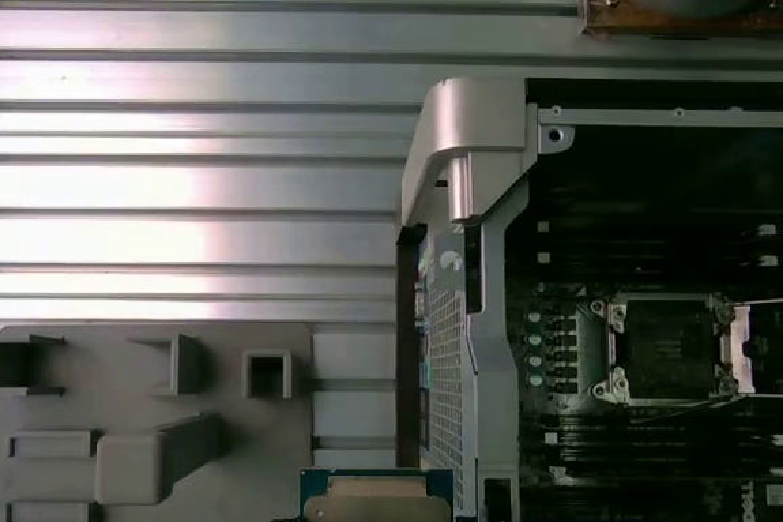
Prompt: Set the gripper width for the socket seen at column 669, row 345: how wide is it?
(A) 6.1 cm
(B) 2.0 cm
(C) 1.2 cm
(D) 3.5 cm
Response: A

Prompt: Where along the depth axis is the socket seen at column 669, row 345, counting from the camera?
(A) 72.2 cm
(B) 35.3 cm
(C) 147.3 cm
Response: B

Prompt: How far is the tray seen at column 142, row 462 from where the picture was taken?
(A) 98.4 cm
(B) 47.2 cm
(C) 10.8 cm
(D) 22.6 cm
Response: D

